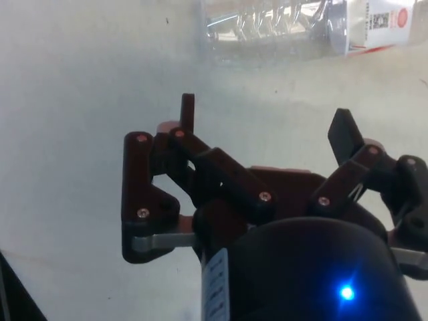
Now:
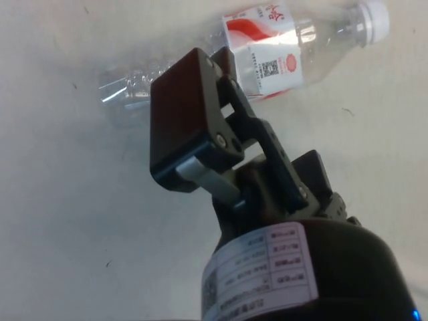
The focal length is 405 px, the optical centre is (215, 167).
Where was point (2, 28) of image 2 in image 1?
out of view
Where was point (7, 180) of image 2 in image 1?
[78, 111]
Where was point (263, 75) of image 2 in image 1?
[372, 27]
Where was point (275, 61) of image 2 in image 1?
[387, 14]
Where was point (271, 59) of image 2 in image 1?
[384, 11]
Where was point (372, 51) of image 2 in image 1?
out of view
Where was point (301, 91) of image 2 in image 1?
[386, 55]
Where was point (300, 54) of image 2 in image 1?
[413, 10]
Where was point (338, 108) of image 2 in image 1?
[416, 78]
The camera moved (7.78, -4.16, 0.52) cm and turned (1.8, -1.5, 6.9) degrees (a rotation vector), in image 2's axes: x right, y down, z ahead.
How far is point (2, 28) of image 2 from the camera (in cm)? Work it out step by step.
In image 1: out of view, so can't triangulate
Estimated depth ≈ 32.5 cm
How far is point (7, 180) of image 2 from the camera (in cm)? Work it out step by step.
In image 1: (78, 111)
Lens distortion: small
Corrected for the turn = (78, 111) rotated by (-1.8, 1.5, -6.9) degrees = (85, 140)
Parallax in x = 85 − 7 = 78 px
Pixels from centre = 85 − 215 = -130 px
Depth = (focal length × move right − pixels from centre × move ahead) / parallax = (405 × 7.78 − (-130) × 0.52) / 78 = (3150.9 − (-67.6)) / 78 = 3218.5 / 78 = 41.3 cm
